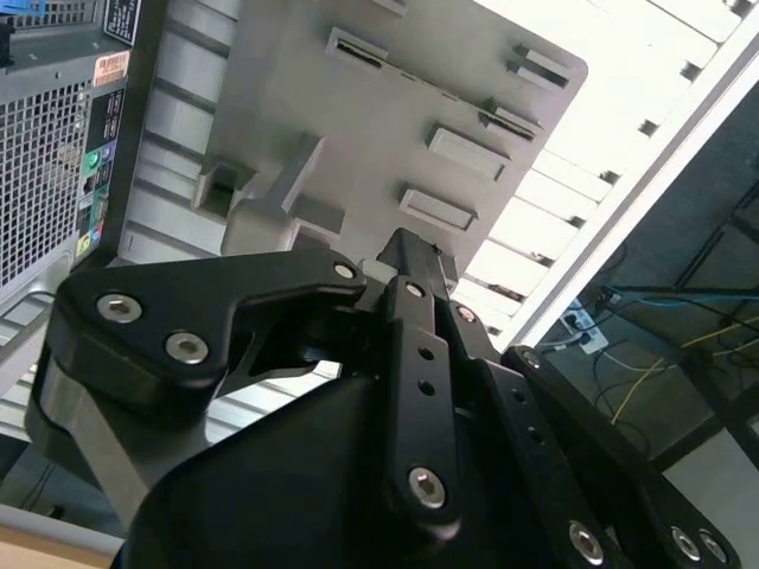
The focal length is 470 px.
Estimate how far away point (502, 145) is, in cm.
32.2
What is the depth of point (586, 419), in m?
0.106
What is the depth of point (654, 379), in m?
1.484
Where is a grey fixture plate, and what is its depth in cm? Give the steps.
Position in the image: (288, 89)
Opposite edges: (236, 35), (516, 186)
Apparent size = √((516 − 236)² + (186 − 35)²) = 318 px
Physical size ≈ 21.4 cm
Depth = focal length × physical size ÷ apparent size = 470 × 21.4 ÷ 318 = 31.6 cm
